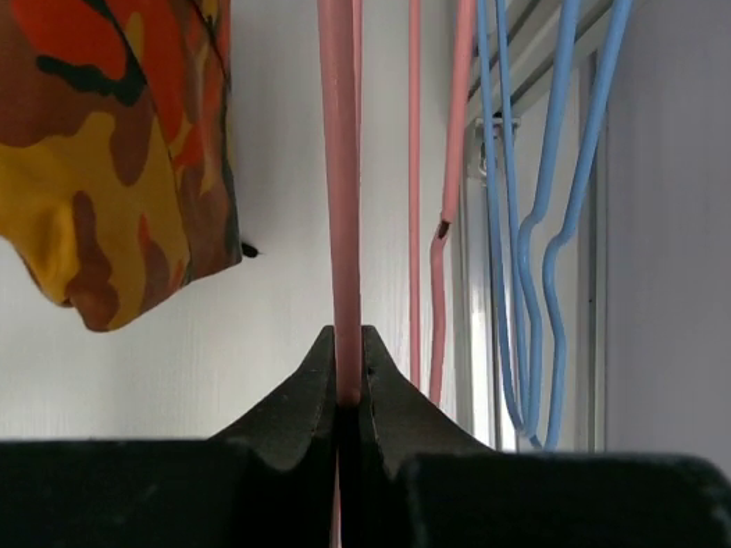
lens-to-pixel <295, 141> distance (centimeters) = 48.1
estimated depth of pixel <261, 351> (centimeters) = 47.9
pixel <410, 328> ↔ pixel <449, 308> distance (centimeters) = 4.0
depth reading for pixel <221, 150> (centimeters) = 38.1
